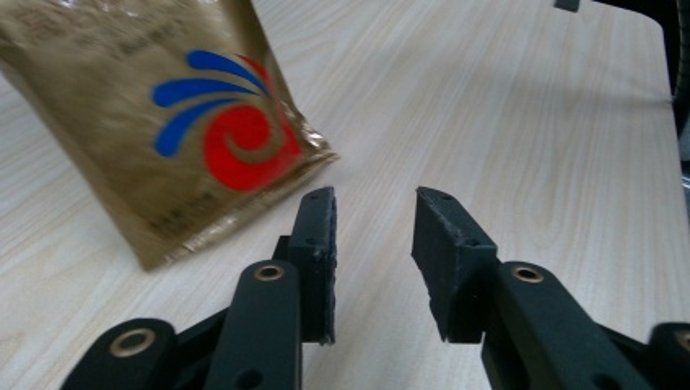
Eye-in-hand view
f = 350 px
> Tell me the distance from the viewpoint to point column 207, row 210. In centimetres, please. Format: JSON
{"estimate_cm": 15.1}
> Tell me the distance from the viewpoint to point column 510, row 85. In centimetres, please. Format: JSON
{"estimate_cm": 24.6}
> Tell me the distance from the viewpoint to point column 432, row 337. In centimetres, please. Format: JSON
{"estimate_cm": 13.9}
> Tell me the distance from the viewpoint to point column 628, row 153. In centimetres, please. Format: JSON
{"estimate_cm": 21.3}
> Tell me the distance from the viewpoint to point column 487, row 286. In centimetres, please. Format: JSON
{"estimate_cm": 7.4}
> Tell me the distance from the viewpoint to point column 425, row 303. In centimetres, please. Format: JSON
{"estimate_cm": 14.7}
